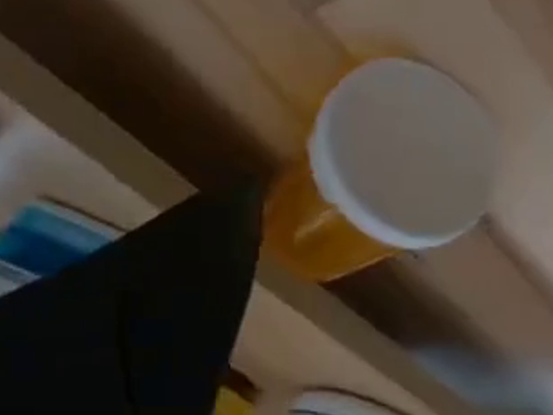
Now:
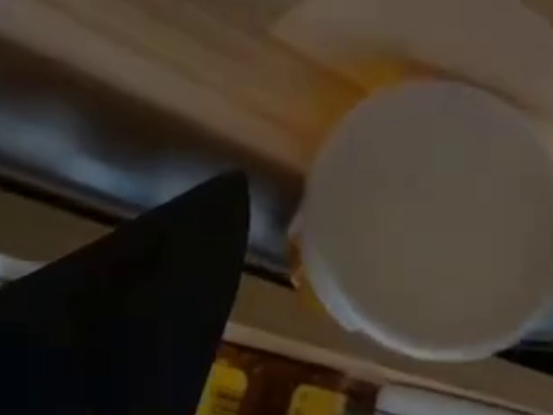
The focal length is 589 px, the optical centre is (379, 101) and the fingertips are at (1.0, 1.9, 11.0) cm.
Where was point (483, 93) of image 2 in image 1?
[446, 78]
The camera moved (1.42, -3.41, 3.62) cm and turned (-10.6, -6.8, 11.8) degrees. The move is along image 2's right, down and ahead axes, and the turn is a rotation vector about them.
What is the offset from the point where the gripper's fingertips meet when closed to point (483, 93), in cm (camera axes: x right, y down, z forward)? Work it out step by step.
Match in image 1: (446, 78)
Lens distortion: small
Without the rotation = (446, 78) rotated by (10.6, 6.8, -11.8) degrees = (503, -56)
Disparity in y = -56 − 93 = -149 px
Pixels from centre = -56 − 101 = -157 px
Depth = (focal length × move down − pixels from centre × move ahead) / disparity = (589 × (-3.41) − (-157) × 3.62) / (-149) = (-2008.49 − (-568.34)) / (-149) = -1440.15 / (-149) = 9.7 cm
Right of the camera = (x − centre x) × depth / focal length = (483 − 379) × 9.7 / 589 = 1.7 cm
Down from the camera = (y − centre y) × depth / focal length = (93 − 101) × 9.7 / 589 = -0.1 cm
Offset = (right, down, depth) − fingertips = (1.7, -0.1, 9.7) − (1.0, 1.9, 11.0) = (0.7, -2.0, -1.3) cm
Would closing now pinch that exact spot? no
